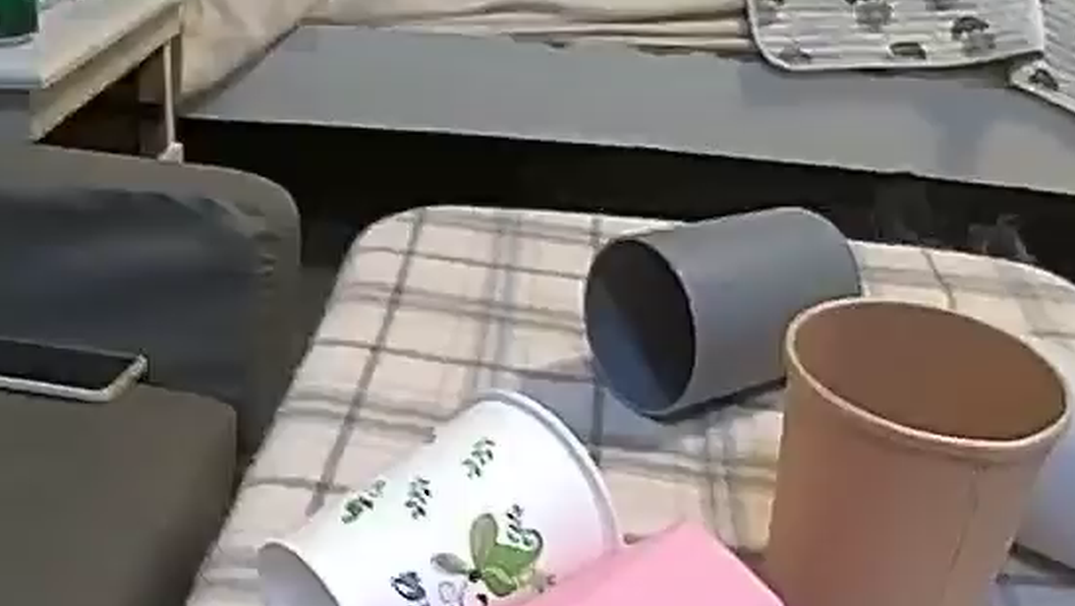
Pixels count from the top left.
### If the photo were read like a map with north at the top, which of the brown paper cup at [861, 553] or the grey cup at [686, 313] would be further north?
the grey cup

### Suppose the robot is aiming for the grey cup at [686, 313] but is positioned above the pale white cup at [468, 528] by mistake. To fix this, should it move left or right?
right

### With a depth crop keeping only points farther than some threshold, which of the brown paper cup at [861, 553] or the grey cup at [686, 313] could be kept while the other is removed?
the grey cup

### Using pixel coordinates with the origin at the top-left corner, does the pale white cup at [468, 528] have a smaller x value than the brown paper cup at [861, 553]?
yes

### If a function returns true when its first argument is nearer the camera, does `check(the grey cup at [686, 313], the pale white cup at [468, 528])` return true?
no

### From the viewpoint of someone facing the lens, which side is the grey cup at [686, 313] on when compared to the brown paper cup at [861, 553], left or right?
right

